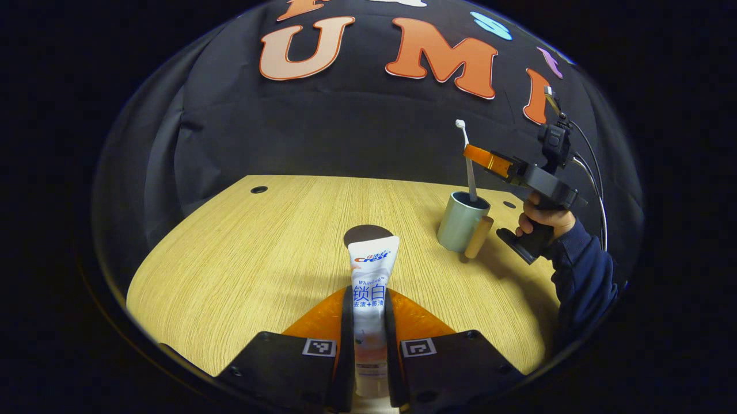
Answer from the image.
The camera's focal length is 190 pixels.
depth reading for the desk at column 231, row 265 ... 9.9 in
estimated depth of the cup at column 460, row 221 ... 12.1 in
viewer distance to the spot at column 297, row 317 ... 7.7 in
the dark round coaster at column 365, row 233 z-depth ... 15.0 in
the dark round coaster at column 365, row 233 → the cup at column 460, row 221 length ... 7.6 in
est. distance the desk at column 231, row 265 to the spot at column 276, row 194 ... 12.5 in
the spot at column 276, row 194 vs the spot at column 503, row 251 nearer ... the spot at column 503, row 251
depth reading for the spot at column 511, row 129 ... 18.0 in
